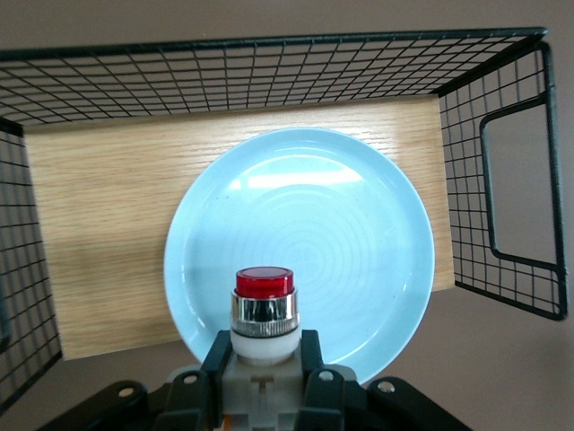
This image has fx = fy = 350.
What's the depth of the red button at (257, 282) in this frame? 4.7 in
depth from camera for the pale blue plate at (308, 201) 9.9 in
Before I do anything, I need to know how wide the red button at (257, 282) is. 0.8 in
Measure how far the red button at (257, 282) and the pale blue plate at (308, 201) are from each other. 5.4 in
